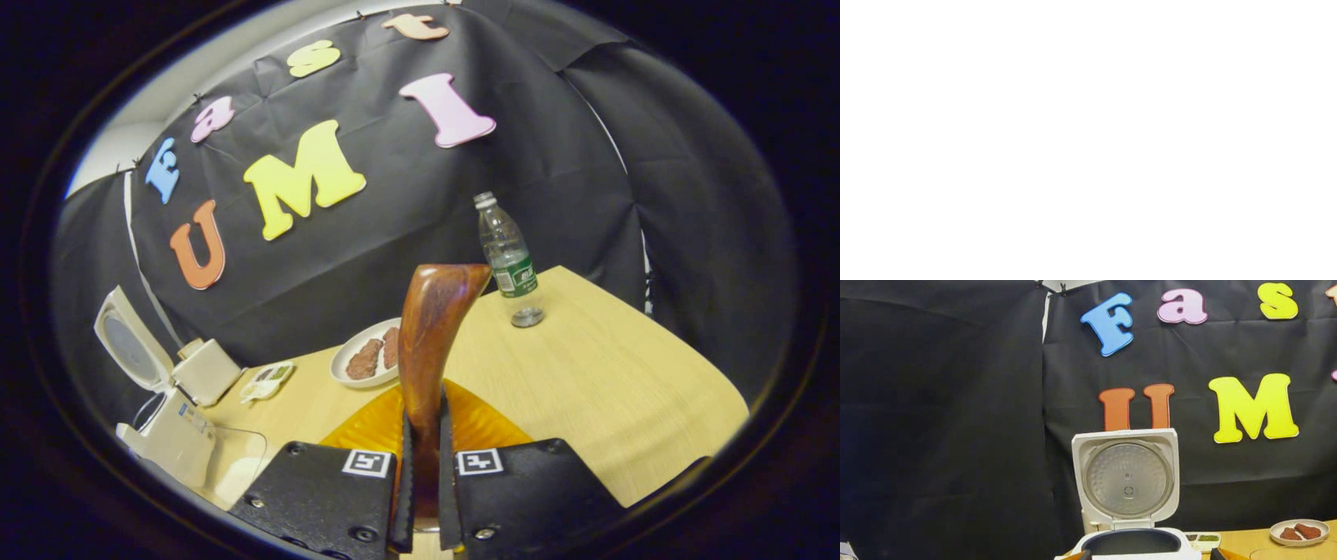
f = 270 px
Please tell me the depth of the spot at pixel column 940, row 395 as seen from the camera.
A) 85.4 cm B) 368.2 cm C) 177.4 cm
A) 85.4 cm
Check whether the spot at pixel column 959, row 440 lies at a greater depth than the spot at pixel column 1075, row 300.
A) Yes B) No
B) No
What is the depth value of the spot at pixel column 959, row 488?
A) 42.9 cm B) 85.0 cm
B) 85.0 cm
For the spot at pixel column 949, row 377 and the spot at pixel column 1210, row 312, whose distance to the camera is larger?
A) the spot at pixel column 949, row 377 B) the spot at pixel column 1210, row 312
B) the spot at pixel column 1210, row 312
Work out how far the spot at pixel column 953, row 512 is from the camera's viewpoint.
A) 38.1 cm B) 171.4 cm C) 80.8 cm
C) 80.8 cm
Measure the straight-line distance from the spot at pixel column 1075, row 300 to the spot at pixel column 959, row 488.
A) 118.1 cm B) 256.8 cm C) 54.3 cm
A) 118.1 cm
